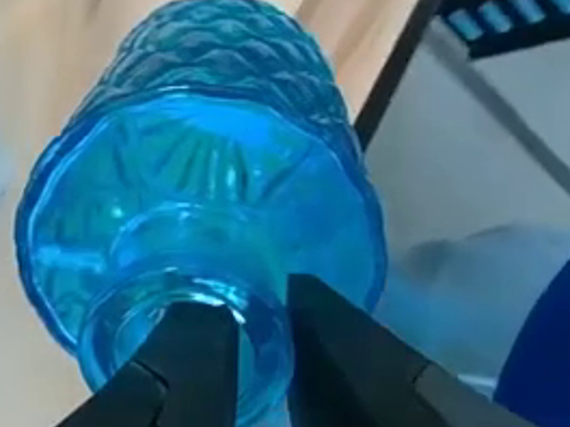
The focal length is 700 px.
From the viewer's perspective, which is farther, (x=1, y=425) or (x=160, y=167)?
(x=1, y=425)

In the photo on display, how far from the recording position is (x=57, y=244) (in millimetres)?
112

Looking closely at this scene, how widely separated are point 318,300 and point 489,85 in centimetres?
201.7

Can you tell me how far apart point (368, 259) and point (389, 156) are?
1657 millimetres

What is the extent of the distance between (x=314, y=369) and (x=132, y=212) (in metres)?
0.041

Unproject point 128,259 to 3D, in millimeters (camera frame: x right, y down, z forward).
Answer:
(-24, 7, 103)

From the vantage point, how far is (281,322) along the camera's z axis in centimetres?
9.7

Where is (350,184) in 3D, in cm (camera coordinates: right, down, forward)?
(1.0, -0.5, 11.3)

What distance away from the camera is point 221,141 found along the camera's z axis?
0.108 meters

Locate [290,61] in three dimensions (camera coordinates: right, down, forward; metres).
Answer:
(0.001, -0.031, 0.140)

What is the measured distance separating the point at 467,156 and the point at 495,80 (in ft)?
0.832

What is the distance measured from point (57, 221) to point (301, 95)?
0.154ft

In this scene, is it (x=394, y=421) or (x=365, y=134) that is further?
(x=365, y=134)

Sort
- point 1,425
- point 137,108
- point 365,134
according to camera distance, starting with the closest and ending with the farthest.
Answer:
point 137,108 → point 1,425 → point 365,134

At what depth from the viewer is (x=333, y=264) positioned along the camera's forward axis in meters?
0.116

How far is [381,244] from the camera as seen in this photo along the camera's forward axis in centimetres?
11.8

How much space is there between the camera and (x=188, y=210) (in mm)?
108

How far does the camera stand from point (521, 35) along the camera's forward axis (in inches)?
33.33

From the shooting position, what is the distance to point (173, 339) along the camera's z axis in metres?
0.079

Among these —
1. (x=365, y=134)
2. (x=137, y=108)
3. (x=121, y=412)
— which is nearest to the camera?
(x=121, y=412)

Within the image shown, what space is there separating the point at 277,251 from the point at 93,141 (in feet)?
0.110

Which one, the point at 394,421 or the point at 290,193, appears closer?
the point at 394,421

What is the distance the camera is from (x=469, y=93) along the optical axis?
6.380 feet
